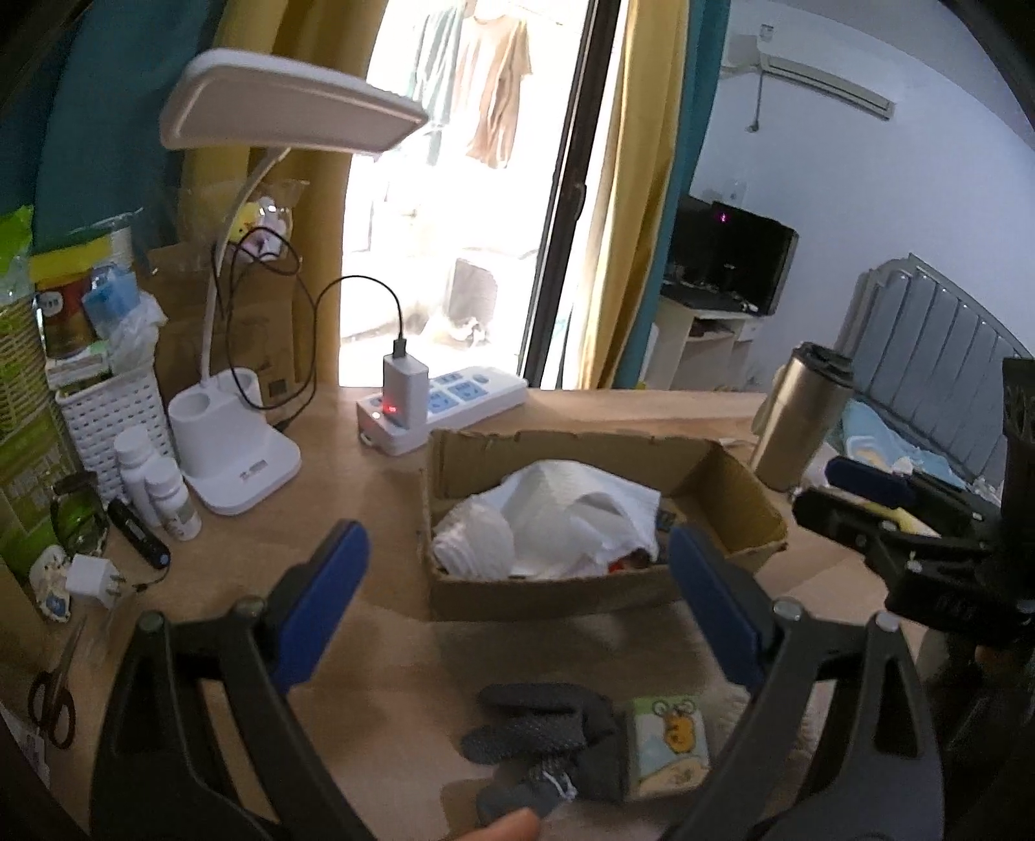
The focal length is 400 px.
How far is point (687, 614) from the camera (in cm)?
25.2
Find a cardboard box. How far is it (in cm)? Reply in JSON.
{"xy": [709, 491], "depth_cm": 33.9}
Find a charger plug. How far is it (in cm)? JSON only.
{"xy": [404, 395], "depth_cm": 33.2}
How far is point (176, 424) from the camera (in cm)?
22.5
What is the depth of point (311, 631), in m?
0.074
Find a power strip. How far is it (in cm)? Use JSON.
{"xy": [461, 398], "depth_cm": 40.8}
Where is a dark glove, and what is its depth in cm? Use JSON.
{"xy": [569, 728], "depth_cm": 15.4}
